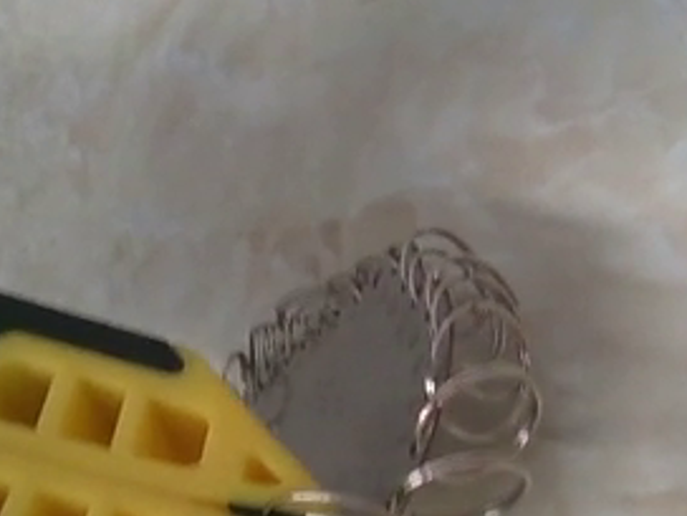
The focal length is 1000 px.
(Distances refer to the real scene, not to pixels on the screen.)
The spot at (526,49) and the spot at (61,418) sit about 13.4 centimeters from each other.
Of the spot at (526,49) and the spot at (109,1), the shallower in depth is the spot at (526,49).
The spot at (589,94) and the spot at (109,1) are 30.2 centimeters apart.
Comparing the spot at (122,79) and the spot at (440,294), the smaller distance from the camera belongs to the spot at (440,294).
